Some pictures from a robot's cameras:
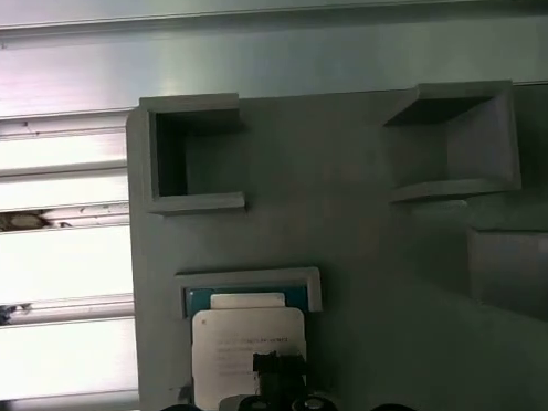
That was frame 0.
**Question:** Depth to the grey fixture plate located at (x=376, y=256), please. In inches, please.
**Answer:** 7.3 inches

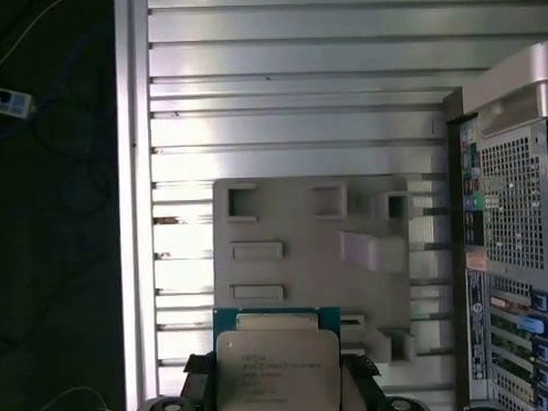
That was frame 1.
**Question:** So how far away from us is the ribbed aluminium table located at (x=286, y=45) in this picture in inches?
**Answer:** 19.6 inches

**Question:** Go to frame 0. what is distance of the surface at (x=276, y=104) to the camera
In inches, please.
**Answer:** 7.3 inches

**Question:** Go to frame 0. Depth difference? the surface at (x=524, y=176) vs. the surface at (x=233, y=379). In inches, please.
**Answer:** 1.1 inches

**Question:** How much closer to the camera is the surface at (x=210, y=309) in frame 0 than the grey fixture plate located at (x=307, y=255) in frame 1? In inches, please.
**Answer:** 12.6 inches

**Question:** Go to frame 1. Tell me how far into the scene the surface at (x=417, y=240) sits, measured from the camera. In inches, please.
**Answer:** 19.7 inches

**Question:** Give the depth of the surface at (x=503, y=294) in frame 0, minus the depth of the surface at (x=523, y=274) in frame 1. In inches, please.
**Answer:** -8.6 inches

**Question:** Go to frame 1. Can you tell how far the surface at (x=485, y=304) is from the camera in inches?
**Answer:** 18.2 inches

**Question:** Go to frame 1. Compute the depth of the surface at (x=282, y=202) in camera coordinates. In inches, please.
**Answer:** 19.2 inches

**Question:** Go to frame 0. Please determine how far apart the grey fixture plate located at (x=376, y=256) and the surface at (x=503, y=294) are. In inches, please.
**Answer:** 1.9 inches

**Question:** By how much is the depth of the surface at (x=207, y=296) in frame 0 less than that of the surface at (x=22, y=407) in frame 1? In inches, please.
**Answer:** 42.9 inches

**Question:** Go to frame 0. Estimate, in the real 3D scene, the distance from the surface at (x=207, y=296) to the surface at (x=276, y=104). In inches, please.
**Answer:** 3.3 inches

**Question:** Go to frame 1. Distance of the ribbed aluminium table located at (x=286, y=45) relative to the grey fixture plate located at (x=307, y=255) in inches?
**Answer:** 9.4 inches

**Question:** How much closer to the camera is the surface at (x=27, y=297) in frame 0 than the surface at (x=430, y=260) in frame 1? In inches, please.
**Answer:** 12.6 inches

